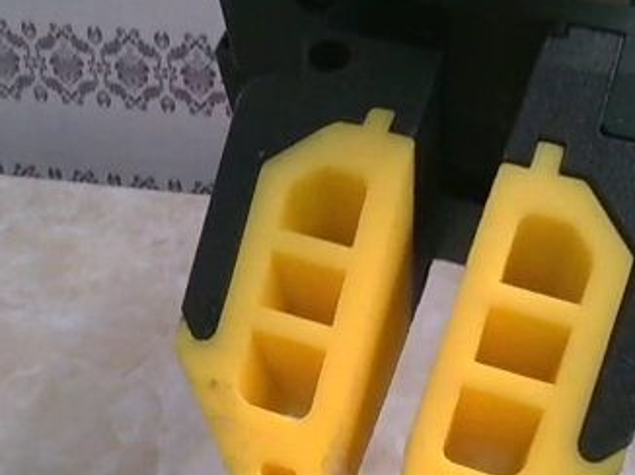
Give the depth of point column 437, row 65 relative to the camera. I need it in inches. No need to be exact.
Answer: 4 in
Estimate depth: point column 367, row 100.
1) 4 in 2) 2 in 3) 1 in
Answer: 1
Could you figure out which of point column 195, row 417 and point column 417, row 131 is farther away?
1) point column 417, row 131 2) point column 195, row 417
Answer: 2
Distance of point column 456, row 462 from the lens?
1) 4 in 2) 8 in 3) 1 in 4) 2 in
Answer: 1
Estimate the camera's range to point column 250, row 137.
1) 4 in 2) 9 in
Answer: 1
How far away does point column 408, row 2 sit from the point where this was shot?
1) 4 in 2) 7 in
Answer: 1
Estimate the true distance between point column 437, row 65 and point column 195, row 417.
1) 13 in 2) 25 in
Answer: 1
